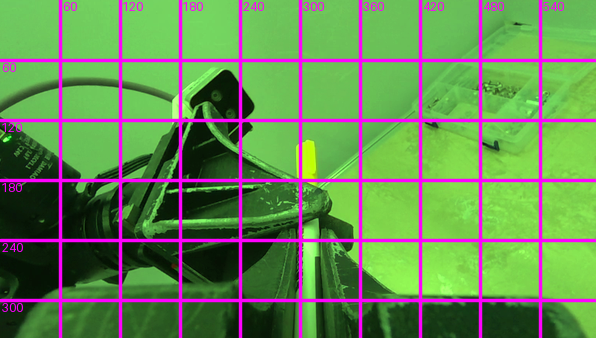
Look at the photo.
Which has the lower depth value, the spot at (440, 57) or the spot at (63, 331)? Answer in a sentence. In the comparison between the spot at (440, 57) and the spot at (63, 331), the closer to the camera is the spot at (63, 331).
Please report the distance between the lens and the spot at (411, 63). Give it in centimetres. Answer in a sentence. The camera is separated from the spot at (411, 63) by 65.7 cm.
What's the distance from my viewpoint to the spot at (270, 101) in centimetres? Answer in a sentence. In camera coordinates, the spot at (270, 101) has a depth of 59.0 cm.
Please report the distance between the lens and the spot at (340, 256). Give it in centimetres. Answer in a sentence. From the lens, the spot at (340, 256) is about 10.5 cm away.
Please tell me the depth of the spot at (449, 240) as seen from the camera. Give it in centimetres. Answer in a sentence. The spot at (449, 240) sits 44.6 cm from the camera.
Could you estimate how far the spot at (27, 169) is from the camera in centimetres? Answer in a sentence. The spot at (27, 169) is at a depth of 18.9 cm.
